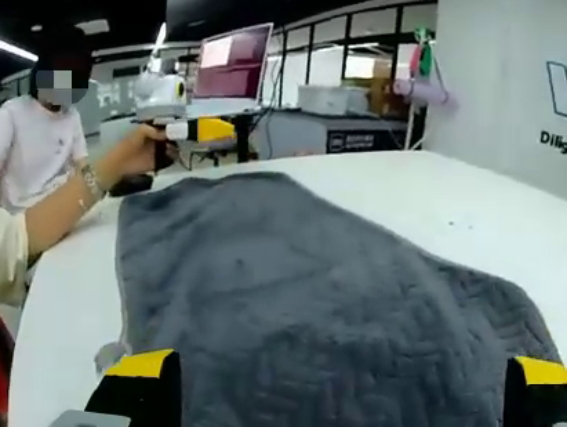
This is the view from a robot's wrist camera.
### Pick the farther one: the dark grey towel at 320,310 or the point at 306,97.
point at 306,97

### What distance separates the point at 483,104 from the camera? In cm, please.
202

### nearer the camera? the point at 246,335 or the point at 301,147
point at 246,335

